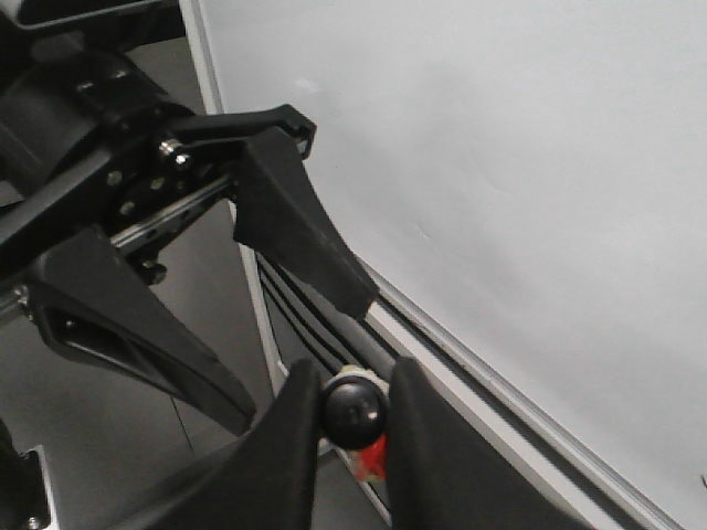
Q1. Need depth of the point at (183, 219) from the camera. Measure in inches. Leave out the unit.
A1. 7.7

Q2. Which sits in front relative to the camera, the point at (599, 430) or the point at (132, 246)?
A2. point at (132, 246)

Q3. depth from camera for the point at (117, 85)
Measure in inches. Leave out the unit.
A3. 6.9

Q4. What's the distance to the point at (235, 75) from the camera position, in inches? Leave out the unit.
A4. 23.7

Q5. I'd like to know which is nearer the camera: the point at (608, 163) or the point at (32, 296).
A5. point at (32, 296)

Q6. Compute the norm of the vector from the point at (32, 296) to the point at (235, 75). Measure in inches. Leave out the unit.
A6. 19.7

